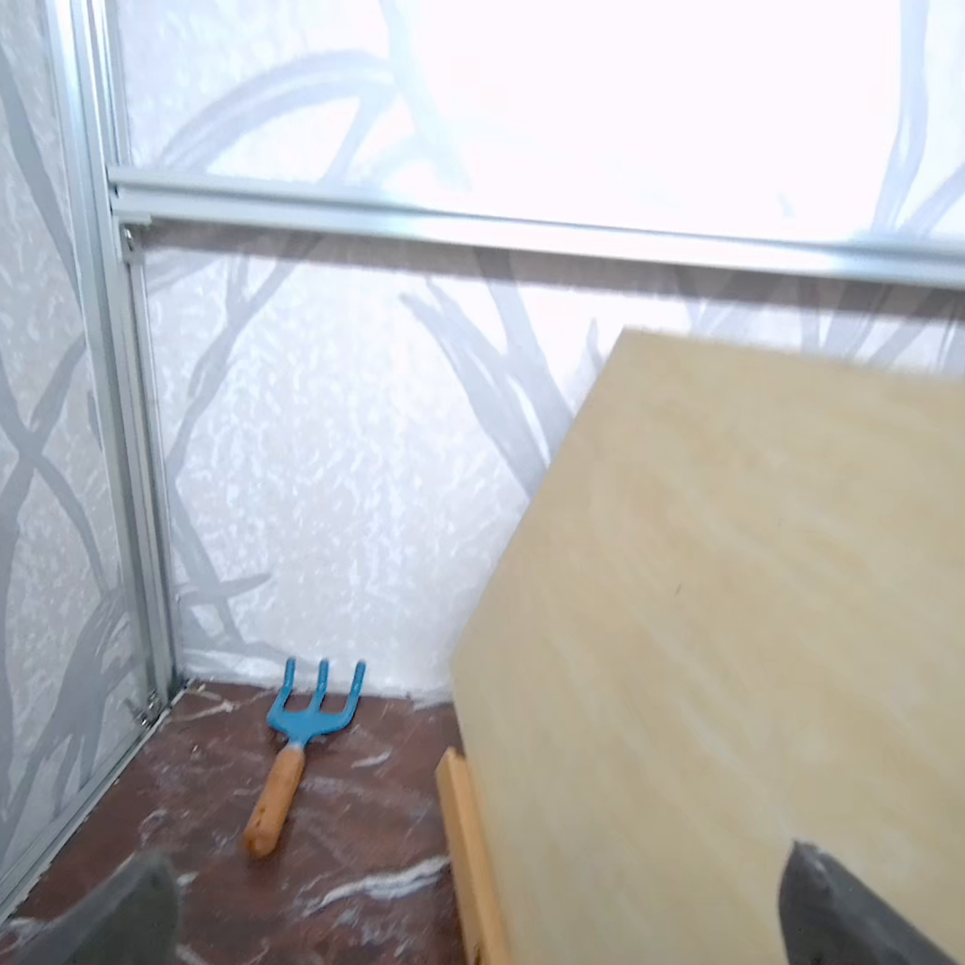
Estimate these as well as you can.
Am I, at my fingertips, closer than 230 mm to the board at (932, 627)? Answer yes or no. Yes.
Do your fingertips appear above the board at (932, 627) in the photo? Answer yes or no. No.
